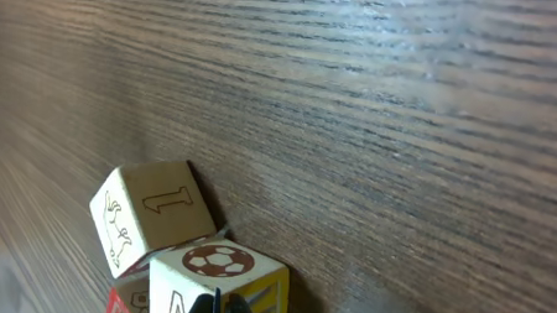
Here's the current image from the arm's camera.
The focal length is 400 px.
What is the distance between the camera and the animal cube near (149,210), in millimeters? approx. 128 mm
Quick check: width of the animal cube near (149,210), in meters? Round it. approx. 0.04 m
